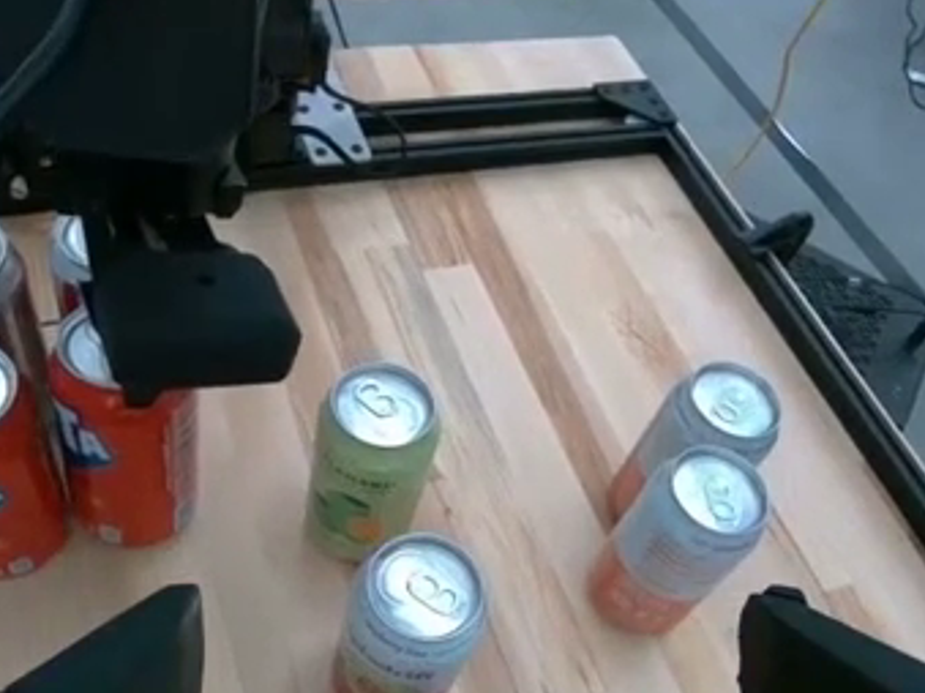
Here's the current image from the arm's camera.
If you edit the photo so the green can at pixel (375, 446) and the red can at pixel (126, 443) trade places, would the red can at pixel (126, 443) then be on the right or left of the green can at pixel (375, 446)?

right

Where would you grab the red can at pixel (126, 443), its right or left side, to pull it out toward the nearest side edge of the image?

left

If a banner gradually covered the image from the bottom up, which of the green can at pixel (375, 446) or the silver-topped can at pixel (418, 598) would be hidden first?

the silver-topped can

